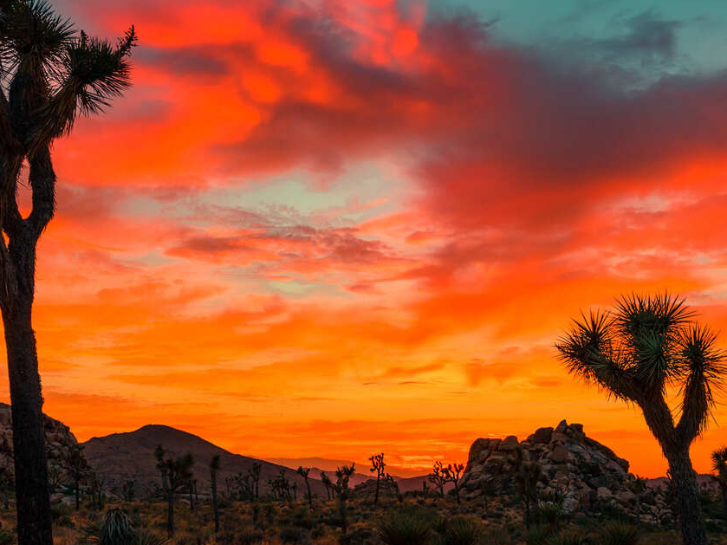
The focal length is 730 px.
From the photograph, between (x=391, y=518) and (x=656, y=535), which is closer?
(x=391, y=518)

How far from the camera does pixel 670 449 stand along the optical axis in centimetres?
1294

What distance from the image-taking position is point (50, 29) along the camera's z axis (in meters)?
14.2

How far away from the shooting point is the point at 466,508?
64143 mm

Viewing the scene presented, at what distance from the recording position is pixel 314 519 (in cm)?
5050

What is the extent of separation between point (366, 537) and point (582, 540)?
1181cm

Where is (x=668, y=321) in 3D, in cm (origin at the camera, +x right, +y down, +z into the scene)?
(594, 97, 1369)

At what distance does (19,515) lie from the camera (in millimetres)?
13032

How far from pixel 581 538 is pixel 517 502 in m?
50.9

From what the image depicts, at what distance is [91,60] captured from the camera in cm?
1391

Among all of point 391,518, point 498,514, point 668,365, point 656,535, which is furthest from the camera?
point 498,514

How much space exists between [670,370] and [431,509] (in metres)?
51.3

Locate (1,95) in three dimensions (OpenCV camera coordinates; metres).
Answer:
(-6.16, -3.04, 13.27)

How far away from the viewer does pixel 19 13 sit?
45.2 ft

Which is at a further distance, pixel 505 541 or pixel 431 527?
pixel 505 541

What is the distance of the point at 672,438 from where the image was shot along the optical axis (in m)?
12.9

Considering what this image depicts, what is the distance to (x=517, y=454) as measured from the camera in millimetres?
57870

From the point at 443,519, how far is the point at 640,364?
1493 centimetres

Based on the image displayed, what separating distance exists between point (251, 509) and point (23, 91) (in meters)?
50.8

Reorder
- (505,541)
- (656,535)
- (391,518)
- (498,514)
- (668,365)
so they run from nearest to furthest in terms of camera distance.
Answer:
1. (668,365)
2. (391,518)
3. (505,541)
4. (656,535)
5. (498,514)

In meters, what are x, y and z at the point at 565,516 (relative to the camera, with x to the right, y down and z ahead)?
(16.53, 19.86, 58.25)

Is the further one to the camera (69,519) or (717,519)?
(717,519)

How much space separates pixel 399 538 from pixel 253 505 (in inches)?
1652
